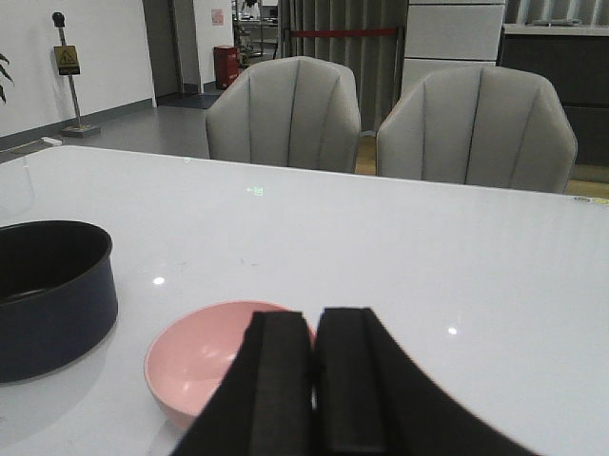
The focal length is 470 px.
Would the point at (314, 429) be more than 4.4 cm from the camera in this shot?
yes
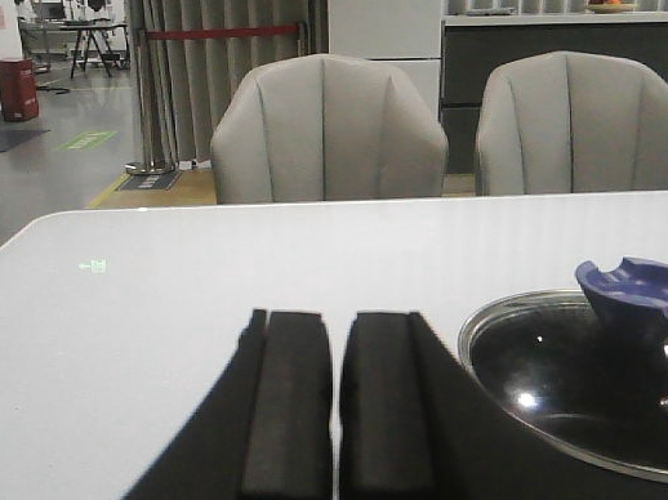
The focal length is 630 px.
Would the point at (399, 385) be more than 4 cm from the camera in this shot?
yes
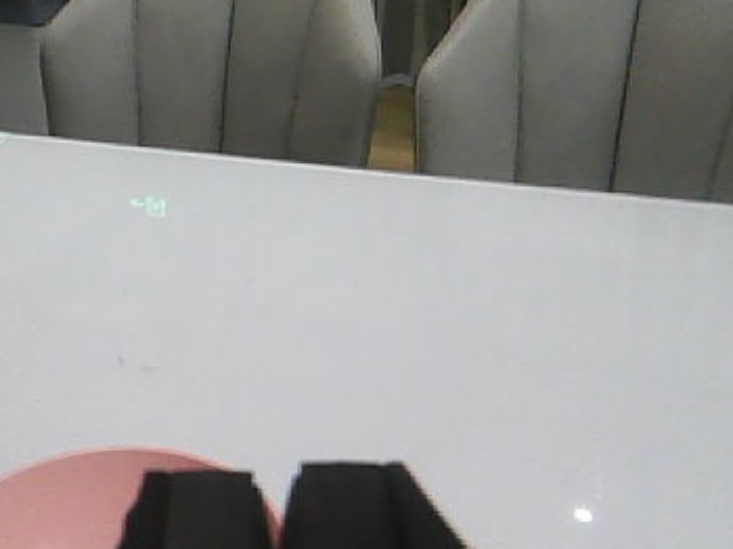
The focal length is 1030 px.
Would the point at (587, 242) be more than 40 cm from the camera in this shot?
yes
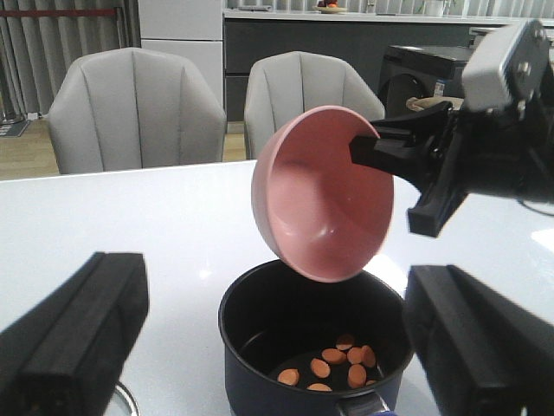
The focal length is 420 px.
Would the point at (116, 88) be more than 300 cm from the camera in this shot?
no
